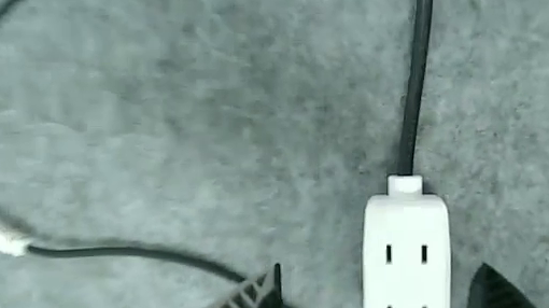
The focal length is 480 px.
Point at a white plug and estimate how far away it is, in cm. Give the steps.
Pixel: (407, 254)
Edges: (363, 257), (450, 257)
Apparent size = 450 - 363 = 87 px
Actual size: about 2.8 cm
Distance from the camera = focal length * actual size / apparent size = 480 * 2.8 / 87 = 15.4 cm
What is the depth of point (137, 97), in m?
0.182
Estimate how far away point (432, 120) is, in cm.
17.0
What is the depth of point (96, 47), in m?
0.178
